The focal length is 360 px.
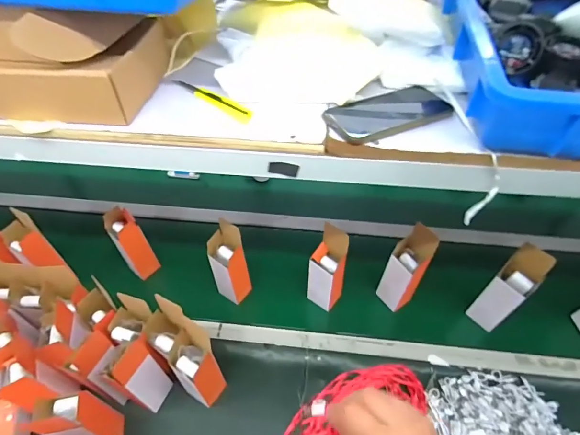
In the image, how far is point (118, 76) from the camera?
1.368 ft

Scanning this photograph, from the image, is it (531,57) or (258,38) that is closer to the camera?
(531,57)

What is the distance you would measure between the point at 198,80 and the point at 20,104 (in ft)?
0.781

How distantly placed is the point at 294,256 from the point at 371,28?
66.4 centimetres

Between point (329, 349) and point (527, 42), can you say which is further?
point (329, 349)

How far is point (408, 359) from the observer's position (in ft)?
2.642

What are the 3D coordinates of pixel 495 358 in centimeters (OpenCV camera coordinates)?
(45.5, 31.2, 79.4)

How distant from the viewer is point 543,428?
0.673 metres

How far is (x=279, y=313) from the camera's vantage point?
42.75 inches

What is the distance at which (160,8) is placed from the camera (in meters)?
0.379

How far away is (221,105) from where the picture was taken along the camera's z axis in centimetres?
48.0

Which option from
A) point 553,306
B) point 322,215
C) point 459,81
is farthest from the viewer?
point 322,215

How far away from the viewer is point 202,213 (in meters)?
1.060

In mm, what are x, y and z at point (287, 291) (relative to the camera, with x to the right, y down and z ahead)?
(-9, 220, 1076)

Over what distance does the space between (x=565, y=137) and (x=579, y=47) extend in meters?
0.171

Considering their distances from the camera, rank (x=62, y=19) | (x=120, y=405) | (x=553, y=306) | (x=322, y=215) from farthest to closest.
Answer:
(x=322, y=215), (x=553, y=306), (x=120, y=405), (x=62, y=19)

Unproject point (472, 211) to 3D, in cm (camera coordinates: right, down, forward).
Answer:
(22.9, -0.7, 45.0)

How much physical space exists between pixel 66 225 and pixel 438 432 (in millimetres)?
1039

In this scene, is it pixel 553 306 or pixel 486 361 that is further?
pixel 553 306

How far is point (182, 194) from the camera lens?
1.286m

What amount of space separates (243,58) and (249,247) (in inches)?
25.89

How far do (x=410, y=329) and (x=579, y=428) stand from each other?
39.4 centimetres

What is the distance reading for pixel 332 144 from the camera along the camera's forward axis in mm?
432
